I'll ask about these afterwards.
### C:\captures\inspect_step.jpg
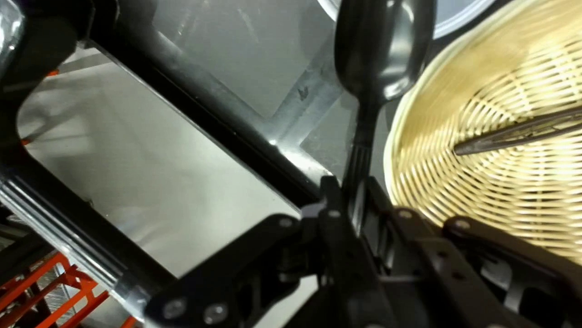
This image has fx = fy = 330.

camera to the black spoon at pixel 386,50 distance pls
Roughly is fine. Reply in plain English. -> I'd say 146mm.
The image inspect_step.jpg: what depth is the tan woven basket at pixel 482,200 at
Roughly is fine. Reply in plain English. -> Maybe 231mm.
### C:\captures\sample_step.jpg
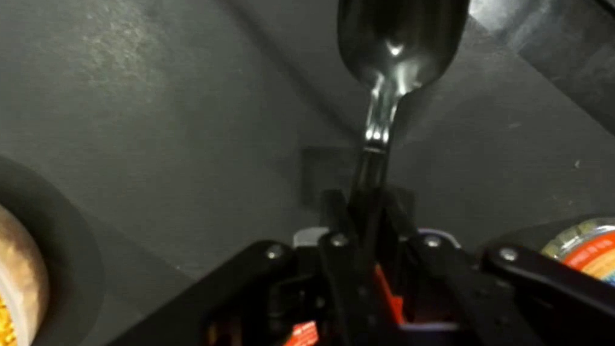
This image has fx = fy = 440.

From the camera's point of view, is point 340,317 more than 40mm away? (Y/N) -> Y
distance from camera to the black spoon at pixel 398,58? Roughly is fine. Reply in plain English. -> Its depth is about 150mm.
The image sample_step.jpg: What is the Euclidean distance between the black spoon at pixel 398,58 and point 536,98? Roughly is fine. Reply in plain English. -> It comes to 65mm.
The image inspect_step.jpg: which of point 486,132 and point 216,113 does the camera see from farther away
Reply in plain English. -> Point 216,113, by depth.
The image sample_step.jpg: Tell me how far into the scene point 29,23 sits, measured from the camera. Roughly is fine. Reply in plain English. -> I'd say 163mm.
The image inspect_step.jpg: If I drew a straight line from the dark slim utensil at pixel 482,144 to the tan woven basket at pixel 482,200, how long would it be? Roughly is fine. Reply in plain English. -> 41mm
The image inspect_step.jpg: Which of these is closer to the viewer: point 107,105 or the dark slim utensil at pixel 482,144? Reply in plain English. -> The nearer one is the dark slim utensil at pixel 482,144.
